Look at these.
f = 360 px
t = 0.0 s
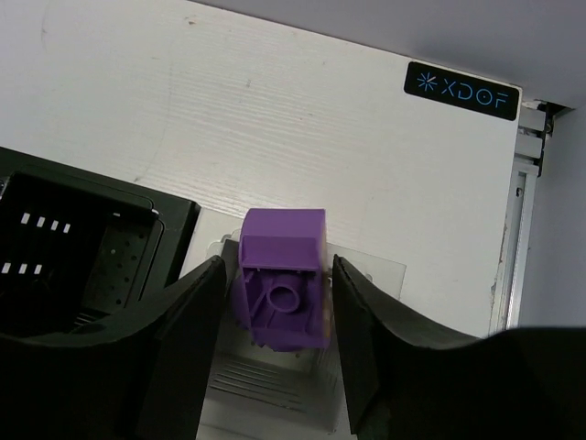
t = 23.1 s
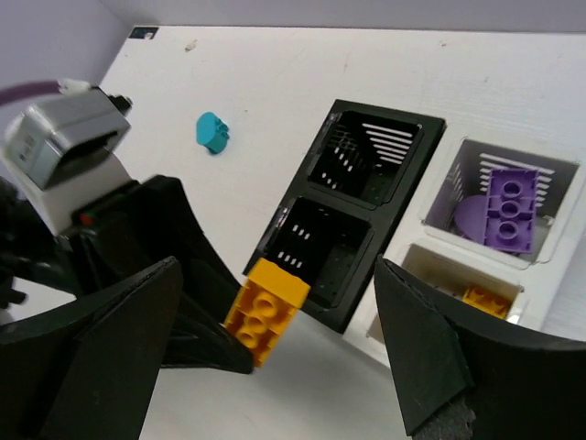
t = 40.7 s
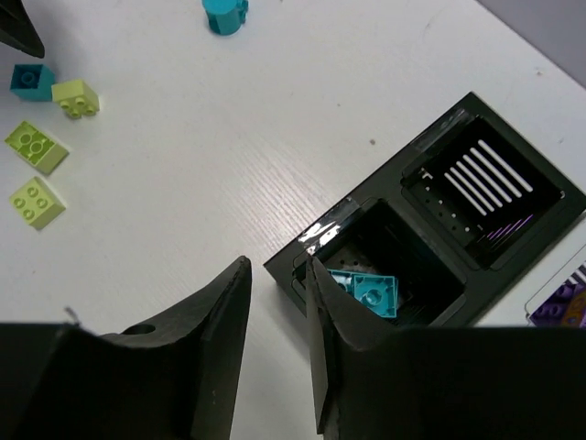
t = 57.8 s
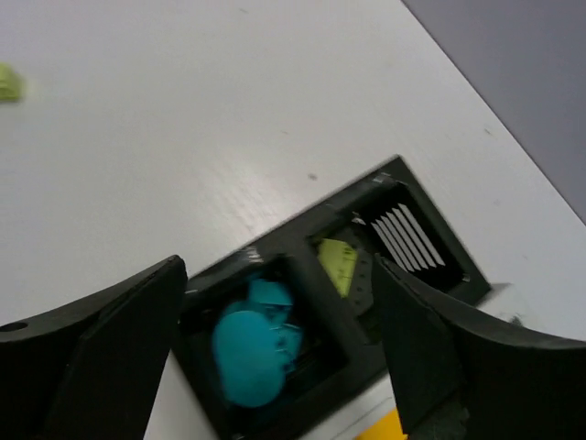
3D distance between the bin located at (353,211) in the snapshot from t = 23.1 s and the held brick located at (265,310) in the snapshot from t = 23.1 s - 12.8 centimeters
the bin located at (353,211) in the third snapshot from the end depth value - 29.2 centimeters
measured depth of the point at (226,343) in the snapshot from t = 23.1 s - 20.7 centimeters
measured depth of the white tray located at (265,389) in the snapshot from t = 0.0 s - 17.8 centimeters
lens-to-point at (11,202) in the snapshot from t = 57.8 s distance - 33.5 centimeters
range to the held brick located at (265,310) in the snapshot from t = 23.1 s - 19.8 centimeters
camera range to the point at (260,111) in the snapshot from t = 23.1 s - 57.4 centimeters
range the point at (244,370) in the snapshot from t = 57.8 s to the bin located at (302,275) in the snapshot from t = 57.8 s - 7.1 centimeters
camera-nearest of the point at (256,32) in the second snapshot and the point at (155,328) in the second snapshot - the point at (155,328) in the second snapshot
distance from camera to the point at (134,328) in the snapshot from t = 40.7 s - 7.7 centimeters
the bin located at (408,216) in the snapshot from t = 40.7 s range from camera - 22.7 centimeters
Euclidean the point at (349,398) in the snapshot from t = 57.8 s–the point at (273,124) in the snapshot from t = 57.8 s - 27.0 centimeters
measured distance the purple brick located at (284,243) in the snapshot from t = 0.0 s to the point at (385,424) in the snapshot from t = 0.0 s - 7.8 centimeters
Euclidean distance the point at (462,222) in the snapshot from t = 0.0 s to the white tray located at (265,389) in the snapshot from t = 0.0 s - 23.1 centimeters
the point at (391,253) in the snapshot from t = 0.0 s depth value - 31.0 centimeters
